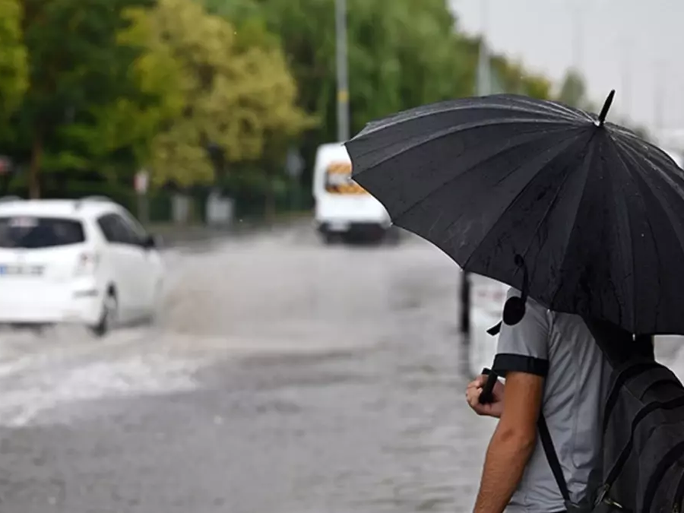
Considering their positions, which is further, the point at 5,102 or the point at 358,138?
the point at 5,102

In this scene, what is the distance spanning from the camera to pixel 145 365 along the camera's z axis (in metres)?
16.3

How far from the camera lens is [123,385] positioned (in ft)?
48.0

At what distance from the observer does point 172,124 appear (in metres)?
66.4

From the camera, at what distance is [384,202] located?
4439 mm

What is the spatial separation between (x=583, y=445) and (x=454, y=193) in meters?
0.69

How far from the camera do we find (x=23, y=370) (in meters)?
15.7

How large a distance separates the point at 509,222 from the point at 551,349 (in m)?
0.31

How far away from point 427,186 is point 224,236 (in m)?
55.5

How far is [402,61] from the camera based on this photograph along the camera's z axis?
78.0m

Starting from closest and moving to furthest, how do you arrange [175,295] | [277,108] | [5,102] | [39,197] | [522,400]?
[522,400] → [175,295] → [5,102] → [39,197] → [277,108]

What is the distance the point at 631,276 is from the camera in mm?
4108

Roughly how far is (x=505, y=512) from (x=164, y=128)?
61559mm

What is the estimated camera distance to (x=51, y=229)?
62.1ft

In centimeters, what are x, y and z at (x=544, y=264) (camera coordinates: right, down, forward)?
(47, 2, 407)

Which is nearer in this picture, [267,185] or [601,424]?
[601,424]

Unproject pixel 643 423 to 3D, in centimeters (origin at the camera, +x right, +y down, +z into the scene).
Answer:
(66, 36, 385)

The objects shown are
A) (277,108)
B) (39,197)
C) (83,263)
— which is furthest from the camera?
(277,108)

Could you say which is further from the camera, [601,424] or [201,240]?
[201,240]

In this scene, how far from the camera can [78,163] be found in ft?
156

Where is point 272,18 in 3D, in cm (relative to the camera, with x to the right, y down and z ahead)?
(-301, -1030, 7641)

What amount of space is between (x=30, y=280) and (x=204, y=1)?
53.9 metres

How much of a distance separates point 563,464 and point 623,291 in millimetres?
427
